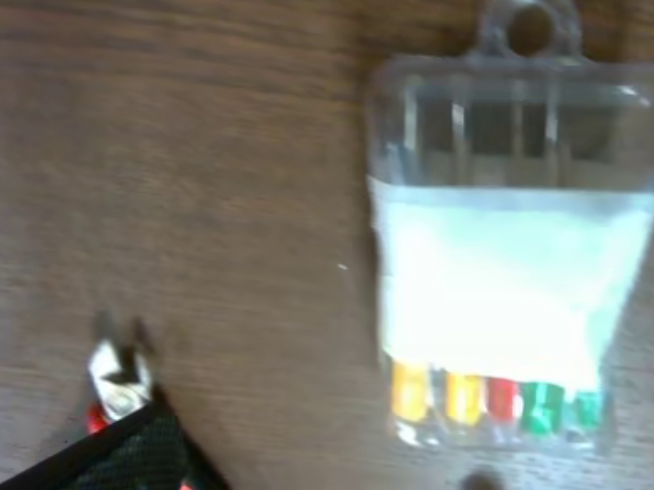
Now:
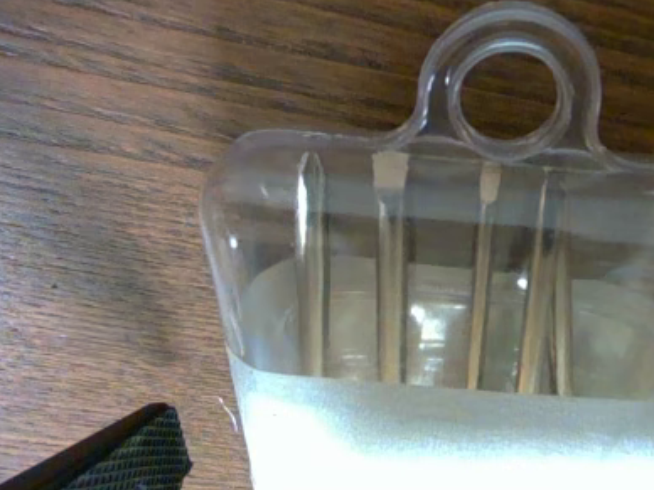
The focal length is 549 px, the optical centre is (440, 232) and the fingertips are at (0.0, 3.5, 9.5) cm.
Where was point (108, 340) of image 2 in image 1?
[271, 224]
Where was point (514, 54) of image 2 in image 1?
[531, 6]
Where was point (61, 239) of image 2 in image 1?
[249, 152]
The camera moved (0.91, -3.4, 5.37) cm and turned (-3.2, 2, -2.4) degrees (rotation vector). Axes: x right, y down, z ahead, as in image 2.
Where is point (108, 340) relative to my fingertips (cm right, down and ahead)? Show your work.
In image 1: (271, 224)
Lens distortion: small
Without the rotation = (271, 224) rotated by (3.2, -2, 2.4) degrees = (250, 185)
Disparity in y = 185 - 340 = -155 px
Pixels from centre = 185 - 232 = -47 px
Depth = (focal length × move down - pixels from centre × move ahead) / disparity = (549 × (-3.4) - (-47) × 5.37) / (-155) = (-1866.6 - (-252.39)) / (-155) = -1614.21 / (-155) = 10.4 cm
Right of the camera = (x - centre x) × depth / focal length = (108 - 440) × 10.4 / 549 = -6.3 cm
Down from the camera = (y - centre y) × depth / focal length = (340 - 232) × 10.4 / 549 = 2.0 cm
Offset = (right, down, depth) - fingertips = (-6.3, 2.0, 10.4) - (0.0, 3.5, 9.5) = (-6.3, -1.5, 0.9) cm
Would closing now pinch that exact spot? no
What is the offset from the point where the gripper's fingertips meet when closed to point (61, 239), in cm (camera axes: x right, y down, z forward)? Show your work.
In image 1: (249, 152)
Lens distortion: small
Without the rotation = (249, 152) rotated by (3.2, -2, 2.4) degrees = (229, 111)
Disparity in x = 229 - 61 = 168 px
Pixels from centre = 229 - 440 = -211 px
Depth = (focal length × move right - pixels from centre × move ahead) / disparity = (549 × 0.91 - (-211) × 5.37) / 168 = (499.59 - (-1133.07)) / 168 = 1632.66 / 168 = 9.7 cm
Right of the camera = (x - centre x) × depth / focal length = (61 - 440) × 9.7 / 549 = -6.7 cm
Down from the camera = (y - centre y) × depth / focal length = (239 - 232) × 9.7 / 549 = 0.1 cm
Offset = (right, down, depth) - fingertips = (-6.7, 0.1, 9.7) - (0.0, 3.5, 9.5) = (-6.7, -3.4, 0.2) cm
Would closing now pinch that exact spot? no
